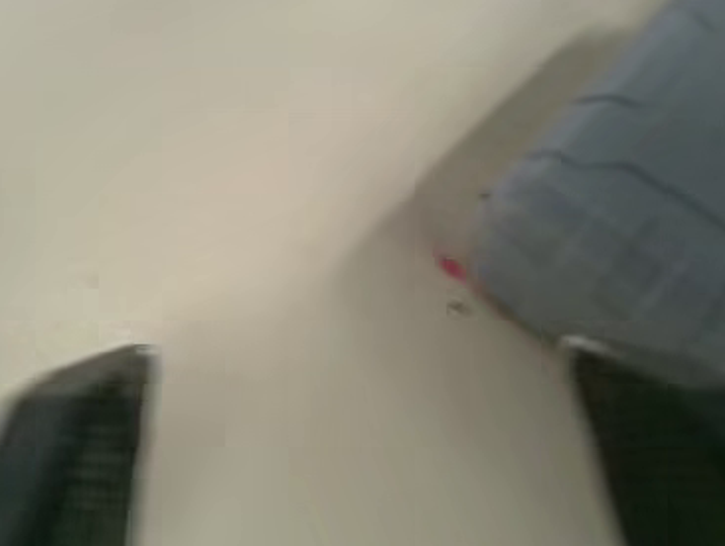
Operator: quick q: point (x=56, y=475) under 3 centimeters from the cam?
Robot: no
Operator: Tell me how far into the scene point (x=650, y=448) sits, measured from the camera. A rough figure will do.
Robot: 8 centimeters
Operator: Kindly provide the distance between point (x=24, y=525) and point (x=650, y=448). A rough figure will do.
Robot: 6 centimeters
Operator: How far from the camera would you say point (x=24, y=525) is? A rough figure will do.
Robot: 6 centimeters
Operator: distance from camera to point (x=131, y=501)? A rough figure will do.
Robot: 8 centimeters
